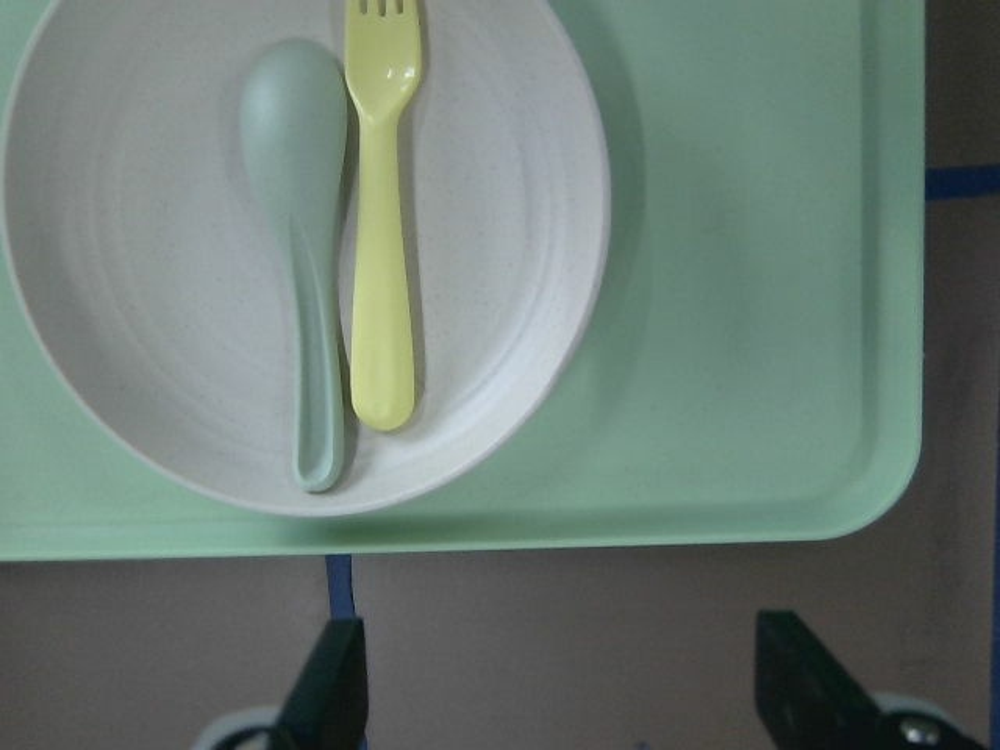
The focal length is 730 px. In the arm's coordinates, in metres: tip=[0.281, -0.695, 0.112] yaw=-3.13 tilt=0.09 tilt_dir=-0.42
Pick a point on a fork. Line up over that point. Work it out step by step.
Fork: pixel (383, 235)
Spot straight below the gripper: (561, 521)
Gap right in the image ≈ -0.059 m
Gap up in the image ≈ 0.101 m
Image right, in the arm's axes = (cos(yaw), sin(yaw)) = (cos(-3.13), sin(-3.13)) = (-1.000, -0.012)
Image up, in the arm's axes = (-sin(yaw), cos(yaw)) = (0.012, -1.000)
Move = gap right · image right + gap up · image up = -0.059 · (-1.000, -0.012) + 0.101 · (0.012, -1.000) = (0.060, -0.100) m
Target = tip + move = (0.281, -0.695) + (0.060, -0.100) = (0.341, -0.795) m
Length of the move = √(0.060² + (-0.100)²) = 0.117 m
Lined up before the move (within 0.02 m)? 0.117 ≥ 0.02, so no
